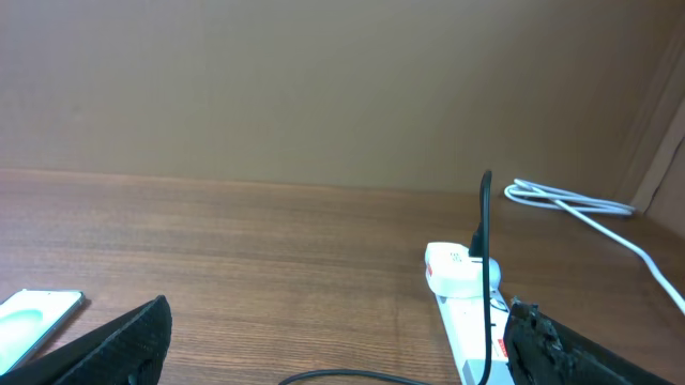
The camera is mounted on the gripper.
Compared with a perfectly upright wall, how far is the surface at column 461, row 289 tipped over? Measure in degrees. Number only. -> 5
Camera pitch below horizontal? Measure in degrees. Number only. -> 25
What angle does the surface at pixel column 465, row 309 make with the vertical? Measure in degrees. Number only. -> 81
